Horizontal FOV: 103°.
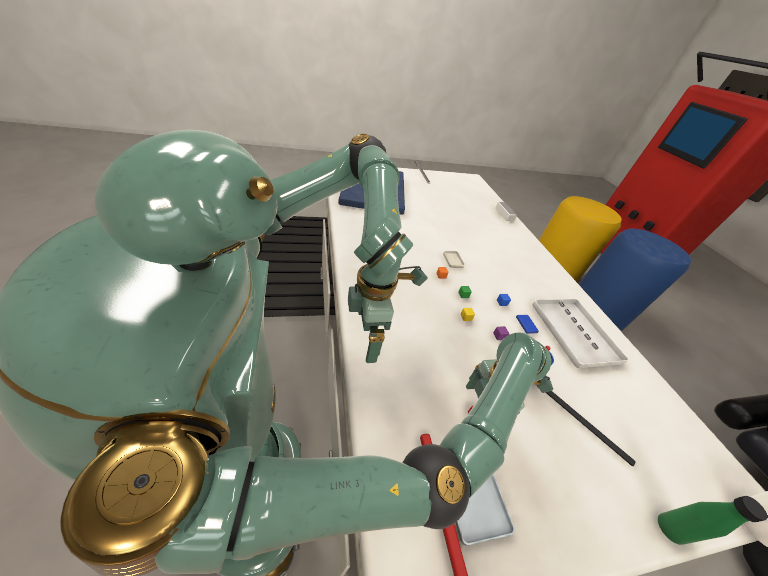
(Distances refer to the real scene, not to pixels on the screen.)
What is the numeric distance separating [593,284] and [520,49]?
3.112 metres

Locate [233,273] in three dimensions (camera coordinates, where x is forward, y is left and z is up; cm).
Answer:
(40.8, 20.0, 1.9)

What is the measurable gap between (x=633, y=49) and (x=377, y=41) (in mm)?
3232

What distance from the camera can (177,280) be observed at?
37.0 cm

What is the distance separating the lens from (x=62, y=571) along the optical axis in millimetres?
1025

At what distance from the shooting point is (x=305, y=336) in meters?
1.862

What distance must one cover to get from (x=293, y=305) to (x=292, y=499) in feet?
5.855

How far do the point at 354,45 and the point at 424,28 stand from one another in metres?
0.780

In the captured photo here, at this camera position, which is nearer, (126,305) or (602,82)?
(126,305)

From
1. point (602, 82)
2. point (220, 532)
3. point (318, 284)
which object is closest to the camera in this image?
point (220, 532)

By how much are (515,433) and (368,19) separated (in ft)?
13.183

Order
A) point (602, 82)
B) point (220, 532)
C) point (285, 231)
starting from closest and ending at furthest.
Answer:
point (220, 532)
point (285, 231)
point (602, 82)

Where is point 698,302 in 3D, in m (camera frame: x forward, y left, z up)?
(2.808, -2.872, -0.132)

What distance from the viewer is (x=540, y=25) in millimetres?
3491

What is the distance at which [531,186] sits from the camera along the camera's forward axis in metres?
4.275

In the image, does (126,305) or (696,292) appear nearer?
(126,305)

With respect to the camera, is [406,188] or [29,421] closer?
[29,421]

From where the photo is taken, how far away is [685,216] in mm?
2467

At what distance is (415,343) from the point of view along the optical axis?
0.876 meters

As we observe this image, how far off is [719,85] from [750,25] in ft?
1.819

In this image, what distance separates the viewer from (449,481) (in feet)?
1.197

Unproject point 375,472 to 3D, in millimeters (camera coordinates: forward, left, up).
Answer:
(352, 10, -211)

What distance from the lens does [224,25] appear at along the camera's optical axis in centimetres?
303.8
